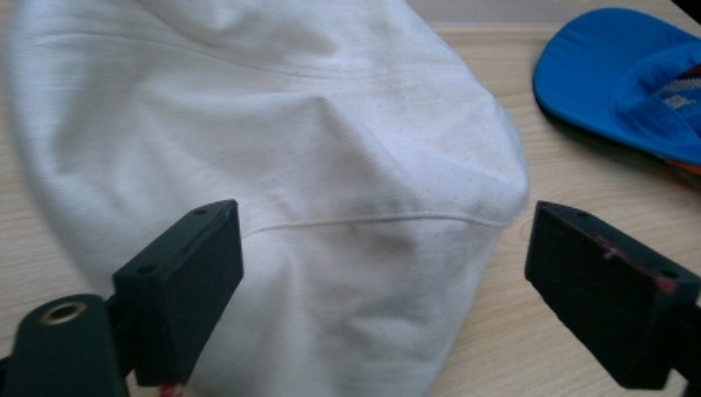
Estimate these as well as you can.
depth to pixel column 615, row 181: 10.1 inches.
pixel column 592, row 22 depth: 12.0 inches.
pixel column 614, row 197 → pixel column 529, row 78 length: 4.7 inches.
camera range to pixel column 503, row 363: 6.7 inches.
spatial distance pixel column 683, row 91 to pixel column 615, row 181: 4.1 inches.
Distance (pixel column 503, row 363, pixel column 592, row 22): 11.8 inches.
